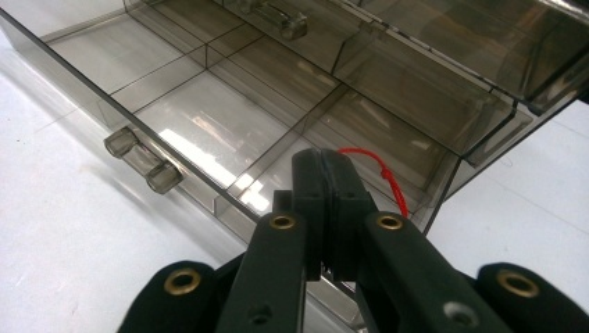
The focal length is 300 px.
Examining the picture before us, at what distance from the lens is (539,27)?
0.309ft

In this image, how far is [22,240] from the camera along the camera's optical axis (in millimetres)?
113

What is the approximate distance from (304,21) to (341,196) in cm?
9.5

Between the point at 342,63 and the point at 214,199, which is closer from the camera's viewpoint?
the point at 214,199

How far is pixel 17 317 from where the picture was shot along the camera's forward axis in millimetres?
100

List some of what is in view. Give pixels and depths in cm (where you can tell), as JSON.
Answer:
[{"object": "open smoky plastic drawer", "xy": [207, 117], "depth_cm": 16.6}, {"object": "red string", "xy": [388, 175]}]

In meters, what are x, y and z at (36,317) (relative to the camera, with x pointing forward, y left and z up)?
(0.101, 0.086, -0.051)

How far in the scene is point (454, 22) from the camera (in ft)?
0.349

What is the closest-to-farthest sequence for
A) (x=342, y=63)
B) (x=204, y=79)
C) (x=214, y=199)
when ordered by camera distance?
(x=214, y=199), (x=342, y=63), (x=204, y=79)

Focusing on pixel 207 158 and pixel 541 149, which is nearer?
pixel 207 158

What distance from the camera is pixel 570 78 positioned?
0.317 ft

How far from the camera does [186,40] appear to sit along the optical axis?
197 mm

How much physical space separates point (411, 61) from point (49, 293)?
16.1 centimetres

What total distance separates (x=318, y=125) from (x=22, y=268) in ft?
0.471

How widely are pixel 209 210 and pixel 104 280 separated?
0.045m

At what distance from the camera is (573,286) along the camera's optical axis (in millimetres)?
154

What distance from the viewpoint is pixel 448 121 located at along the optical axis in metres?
0.128

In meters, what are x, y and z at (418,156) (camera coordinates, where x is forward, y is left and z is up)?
(0.177, -0.073, 0.006)
